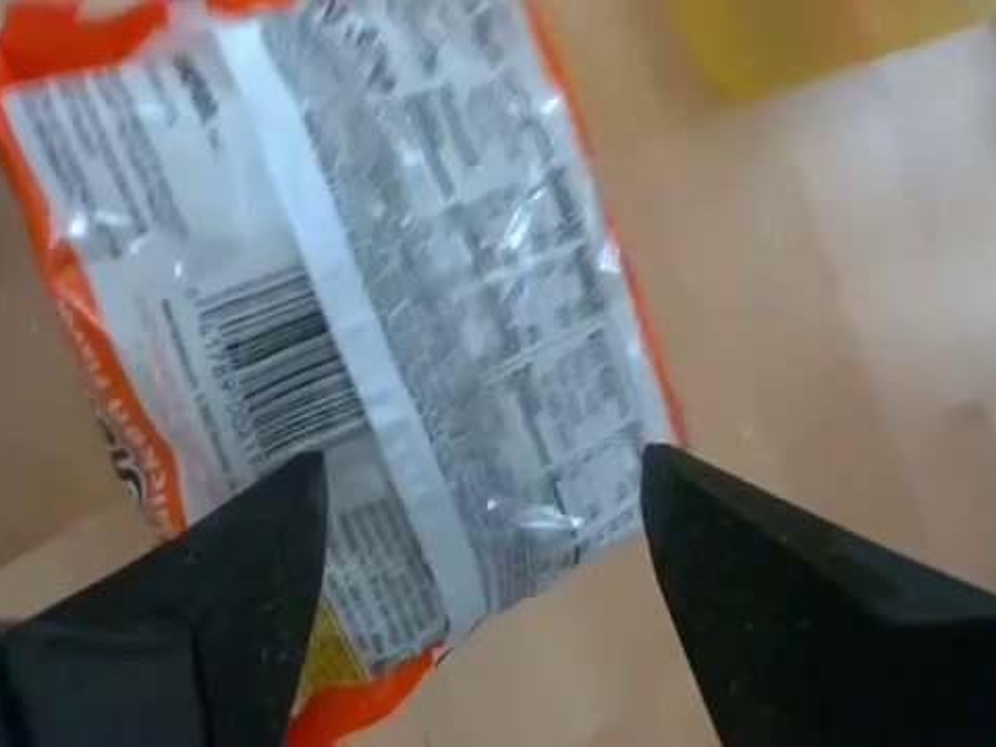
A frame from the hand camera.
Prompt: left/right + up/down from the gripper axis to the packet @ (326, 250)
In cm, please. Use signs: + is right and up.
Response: -2.6, 3.7

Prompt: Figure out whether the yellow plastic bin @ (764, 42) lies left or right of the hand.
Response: right

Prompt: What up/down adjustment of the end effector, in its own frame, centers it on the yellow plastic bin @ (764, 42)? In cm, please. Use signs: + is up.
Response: 7.6

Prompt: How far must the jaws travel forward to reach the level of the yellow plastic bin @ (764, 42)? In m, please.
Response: 0.097

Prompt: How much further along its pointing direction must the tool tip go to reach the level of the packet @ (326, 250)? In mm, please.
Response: 11

